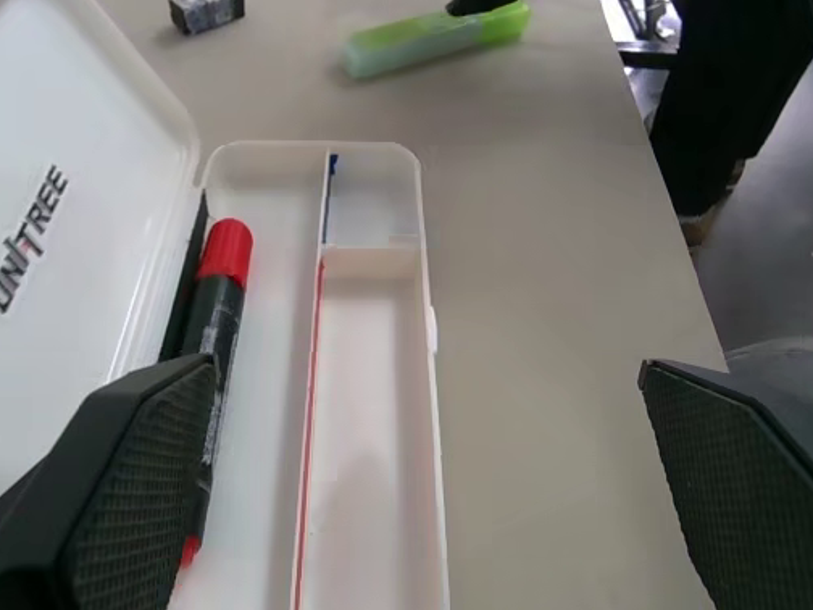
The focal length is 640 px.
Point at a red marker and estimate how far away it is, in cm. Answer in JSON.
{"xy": [215, 317], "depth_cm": 19.9}
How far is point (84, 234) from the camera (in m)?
0.181
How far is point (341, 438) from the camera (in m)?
0.190
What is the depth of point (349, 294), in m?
0.226
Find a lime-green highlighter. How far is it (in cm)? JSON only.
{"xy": [379, 50], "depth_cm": 31.9}
